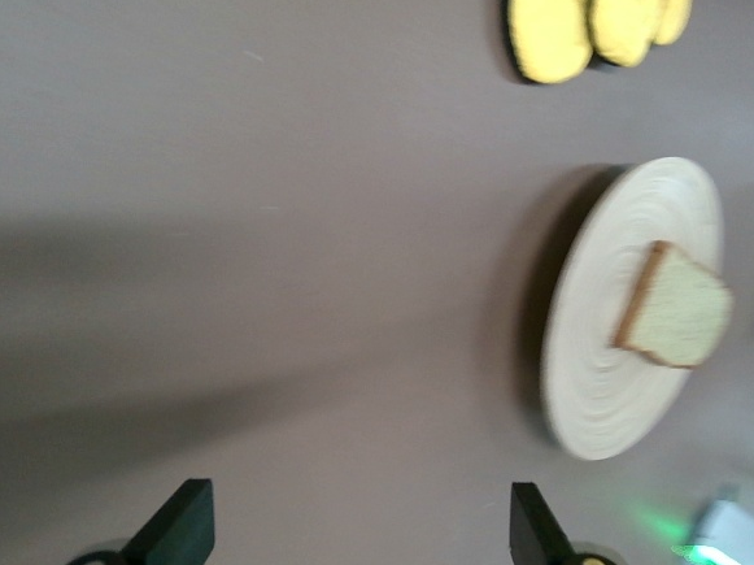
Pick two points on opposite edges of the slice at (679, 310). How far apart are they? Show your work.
Actual span ≈ 10.9 cm
Endpoints: (658, 363), (698, 264)
Apparent span = √((698 − 658)² + (363 − 264)²) = 107 px
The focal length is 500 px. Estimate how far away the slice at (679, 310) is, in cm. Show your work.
Distance from the camera = focal length × actual span ÷ apparent span = 500 × 10.9 ÷ 107 = 50.9 cm
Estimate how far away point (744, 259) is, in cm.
75.0
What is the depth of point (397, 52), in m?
0.29
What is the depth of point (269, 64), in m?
0.25
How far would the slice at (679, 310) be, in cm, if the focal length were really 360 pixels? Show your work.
Distance from the camera = focal length × actual span ÷ apparent span = 360 × 10.9 ÷ 107 = 36.7 cm
